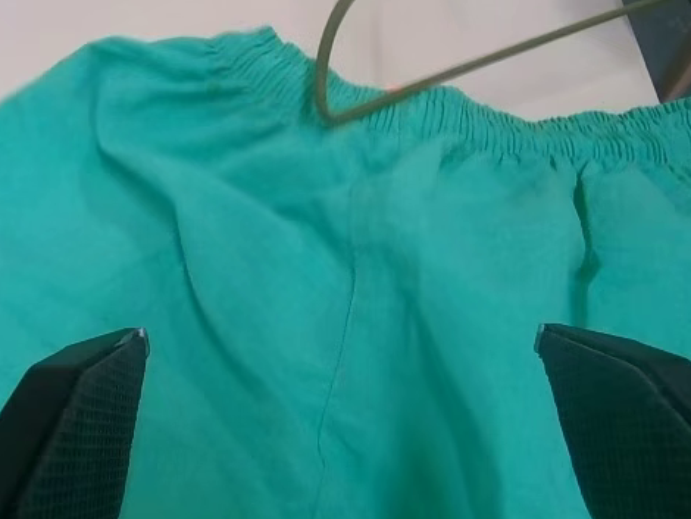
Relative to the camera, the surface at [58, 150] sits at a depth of 0.227 m.
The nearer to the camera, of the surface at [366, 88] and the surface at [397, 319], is the surface at [397, 319].
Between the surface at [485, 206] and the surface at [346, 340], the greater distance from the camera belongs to the surface at [485, 206].
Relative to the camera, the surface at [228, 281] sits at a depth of 0.187 m.
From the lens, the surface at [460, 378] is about 0.164 m away.
